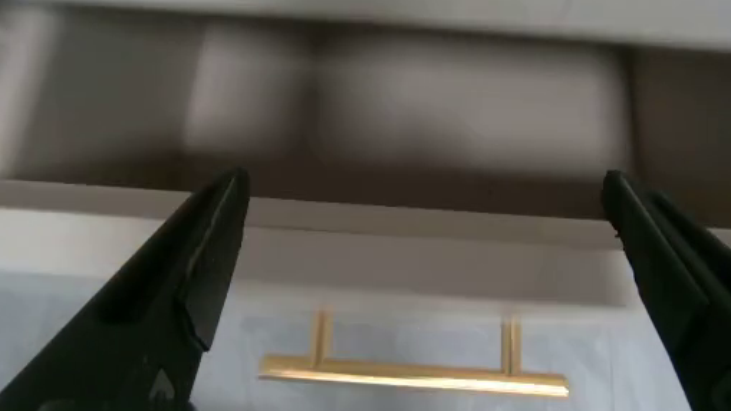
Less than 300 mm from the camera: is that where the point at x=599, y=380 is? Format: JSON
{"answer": false}
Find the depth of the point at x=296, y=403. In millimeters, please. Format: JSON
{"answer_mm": 610}
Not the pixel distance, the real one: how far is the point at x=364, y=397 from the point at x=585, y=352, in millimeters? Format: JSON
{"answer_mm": 292}
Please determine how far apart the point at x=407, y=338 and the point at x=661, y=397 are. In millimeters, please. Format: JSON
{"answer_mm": 332}
